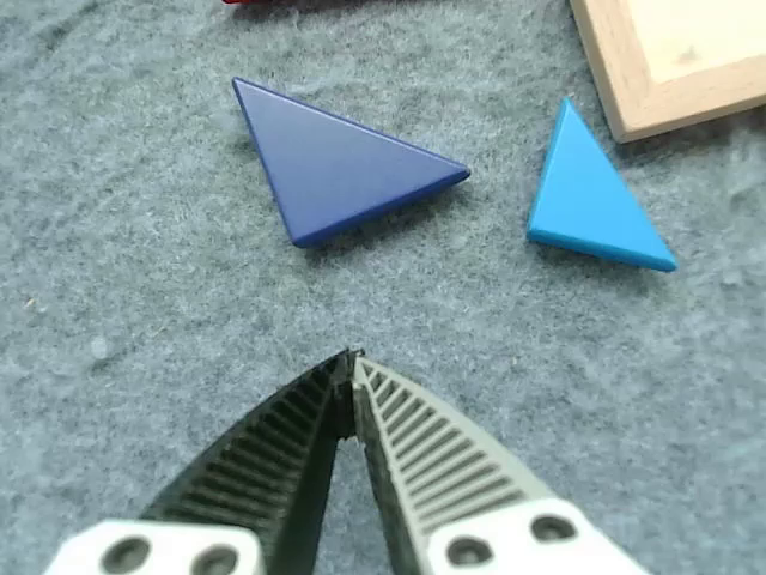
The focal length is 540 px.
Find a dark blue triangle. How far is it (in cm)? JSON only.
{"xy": [336, 173], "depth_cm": 13.1}
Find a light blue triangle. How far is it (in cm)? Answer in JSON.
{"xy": [587, 212], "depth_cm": 12.3}
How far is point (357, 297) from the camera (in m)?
0.137
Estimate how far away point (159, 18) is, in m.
0.153
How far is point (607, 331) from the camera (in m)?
0.128
